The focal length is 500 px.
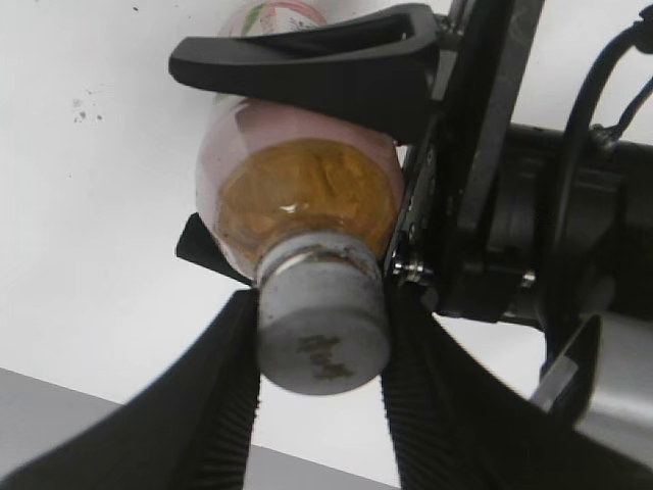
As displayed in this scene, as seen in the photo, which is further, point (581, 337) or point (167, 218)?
point (167, 218)

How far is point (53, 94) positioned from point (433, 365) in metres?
0.295

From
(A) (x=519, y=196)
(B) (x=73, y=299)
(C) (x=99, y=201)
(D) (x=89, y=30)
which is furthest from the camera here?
(B) (x=73, y=299)

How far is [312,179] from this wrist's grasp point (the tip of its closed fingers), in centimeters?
3.8

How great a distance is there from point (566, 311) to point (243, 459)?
88 mm

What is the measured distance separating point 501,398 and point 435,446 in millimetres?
12

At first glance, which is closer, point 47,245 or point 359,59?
point 359,59

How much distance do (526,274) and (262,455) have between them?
0.506 m

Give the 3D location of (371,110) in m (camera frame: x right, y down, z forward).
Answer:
(0.011, -0.029, 0.125)

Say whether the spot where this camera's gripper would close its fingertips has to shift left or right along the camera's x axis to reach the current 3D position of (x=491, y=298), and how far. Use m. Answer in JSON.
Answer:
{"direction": "right", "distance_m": 0.043}

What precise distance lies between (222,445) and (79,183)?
29.9 cm

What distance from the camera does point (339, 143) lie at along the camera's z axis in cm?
13.0

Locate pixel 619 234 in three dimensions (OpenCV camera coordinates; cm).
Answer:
(7.2, 0.2, 12.6)

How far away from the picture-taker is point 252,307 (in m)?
0.108

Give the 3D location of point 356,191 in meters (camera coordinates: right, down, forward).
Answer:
(0.007, -0.009, 0.129)

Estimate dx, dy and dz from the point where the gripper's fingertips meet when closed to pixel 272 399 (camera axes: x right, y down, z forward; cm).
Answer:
(-5.4, 14.6, 37.5)

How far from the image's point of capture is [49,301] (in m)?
0.399

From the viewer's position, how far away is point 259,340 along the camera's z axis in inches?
4.11

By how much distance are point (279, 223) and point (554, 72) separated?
0.827 feet

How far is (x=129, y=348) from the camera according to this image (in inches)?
17.30

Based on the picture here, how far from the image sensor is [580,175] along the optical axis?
0.126 metres

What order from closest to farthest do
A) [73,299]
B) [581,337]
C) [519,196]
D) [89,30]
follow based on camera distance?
1. [581,337]
2. [519,196]
3. [89,30]
4. [73,299]

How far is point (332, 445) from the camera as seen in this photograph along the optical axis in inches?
21.95

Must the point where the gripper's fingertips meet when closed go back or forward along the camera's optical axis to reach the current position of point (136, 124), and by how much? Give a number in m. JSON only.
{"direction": "forward", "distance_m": 0.190}

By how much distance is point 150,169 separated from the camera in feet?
1.087

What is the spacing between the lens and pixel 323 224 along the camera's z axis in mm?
123

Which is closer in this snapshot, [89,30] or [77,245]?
[89,30]
